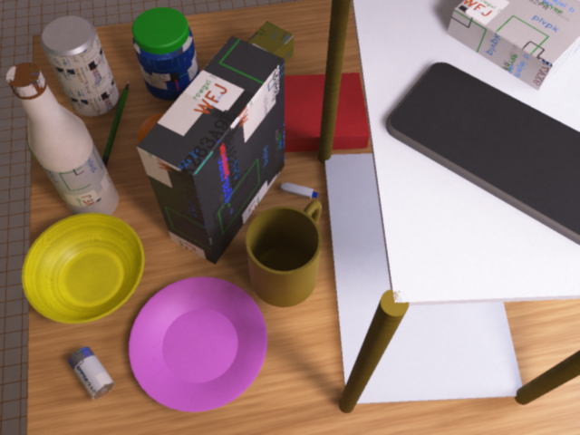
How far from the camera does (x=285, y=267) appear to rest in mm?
699

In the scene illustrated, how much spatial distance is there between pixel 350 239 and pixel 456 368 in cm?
18.8

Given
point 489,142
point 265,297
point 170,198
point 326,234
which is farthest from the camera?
point 326,234

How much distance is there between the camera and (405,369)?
2.104 feet

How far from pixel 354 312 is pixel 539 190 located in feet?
1.068

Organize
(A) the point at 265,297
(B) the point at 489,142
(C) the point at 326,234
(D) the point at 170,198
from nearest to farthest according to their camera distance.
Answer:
(B) the point at 489,142 < (D) the point at 170,198 < (A) the point at 265,297 < (C) the point at 326,234

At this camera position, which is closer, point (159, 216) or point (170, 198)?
point (170, 198)

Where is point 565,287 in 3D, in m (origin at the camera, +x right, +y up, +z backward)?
(0.167, -0.043, -0.361)

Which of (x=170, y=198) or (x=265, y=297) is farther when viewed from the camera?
(x=265, y=297)

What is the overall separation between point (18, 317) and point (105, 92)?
3.058 ft

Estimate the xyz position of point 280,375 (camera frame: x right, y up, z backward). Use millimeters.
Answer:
(-10, -171, -644)

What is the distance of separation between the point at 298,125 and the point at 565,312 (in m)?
0.388

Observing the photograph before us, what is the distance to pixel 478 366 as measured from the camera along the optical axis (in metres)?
0.643

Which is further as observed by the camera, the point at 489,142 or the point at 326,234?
the point at 326,234

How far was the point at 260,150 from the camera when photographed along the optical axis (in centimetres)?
66.1

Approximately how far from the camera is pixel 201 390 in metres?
0.627

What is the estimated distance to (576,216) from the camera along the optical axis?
0.375 meters

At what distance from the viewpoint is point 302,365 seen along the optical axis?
649 mm

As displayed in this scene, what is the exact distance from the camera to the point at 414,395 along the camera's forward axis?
2.061 ft

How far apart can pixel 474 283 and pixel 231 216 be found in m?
0.363

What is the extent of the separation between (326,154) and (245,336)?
253mm

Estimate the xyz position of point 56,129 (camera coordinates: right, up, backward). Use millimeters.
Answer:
(-231, 87, -589)

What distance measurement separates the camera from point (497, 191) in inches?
15.14
